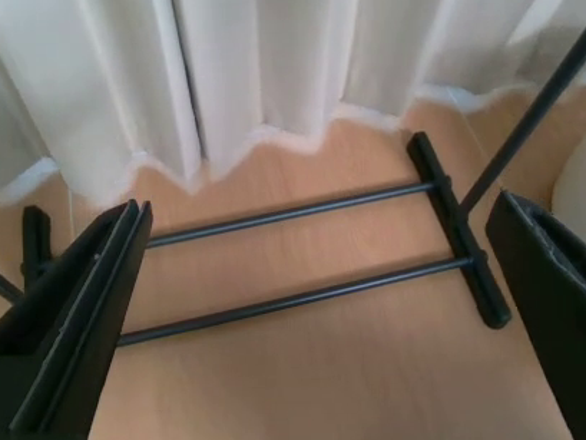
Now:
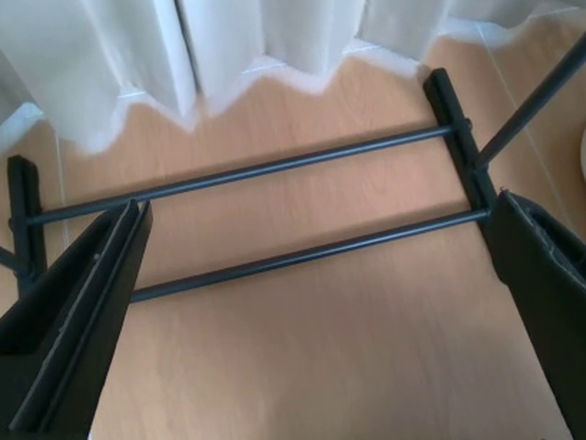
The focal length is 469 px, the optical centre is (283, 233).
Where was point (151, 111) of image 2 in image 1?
[159, 174]
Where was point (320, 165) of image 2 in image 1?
[313, 217]
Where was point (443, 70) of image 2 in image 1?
[423, 133]
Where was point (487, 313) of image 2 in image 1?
[474, 354]
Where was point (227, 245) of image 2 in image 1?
[226, 290]
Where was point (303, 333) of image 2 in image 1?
[298, 374]
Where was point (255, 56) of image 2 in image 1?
[255, 125]
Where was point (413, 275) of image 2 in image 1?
[402, 319]
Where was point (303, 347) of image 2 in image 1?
[298, 387]
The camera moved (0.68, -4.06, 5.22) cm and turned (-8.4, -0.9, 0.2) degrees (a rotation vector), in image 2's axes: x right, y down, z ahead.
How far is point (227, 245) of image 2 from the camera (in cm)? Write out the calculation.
Match in image 1: (226, 290)
Lens distortion: small
Without the rotation = (226, 290) rotated by (8.4, 0.9, -0.2) degrees = (234, 221)
Parallax in y = 221 − 245 = -24 px
Pixels from centre = 221 − 233 = -12 px
Depth = (focal length × move down − pixels from centre × move ahead) ÷ parallax = (469 × (-4.06) − (-12) × 5.22) ÷ (-24) = (-1904.14 − (-62.64)) ÷ (-24) = -1841.5 ÷ (-24) = 76.7 cm
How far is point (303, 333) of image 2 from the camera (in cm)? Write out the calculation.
Match in image 1: (298, 374)
Lens distortion: small
Without the rotation = (298, 374) rotated by (8.4, 0.9, -0.2) degrees = (305, 302)
Parallax in y = 302 − 333 = -31 px
Pixels from centre = 302 − 233 = 69 px
Depth = (focal length × move down − pixels from centre × move ahead) ÷ parallax = (469 × (-4.06) − 69 × 5.22) ÷ (-31) = (-1904.14 − 360.18) ÷ (-31) = -2264.32 ÷ (-31) = 73.0 cm
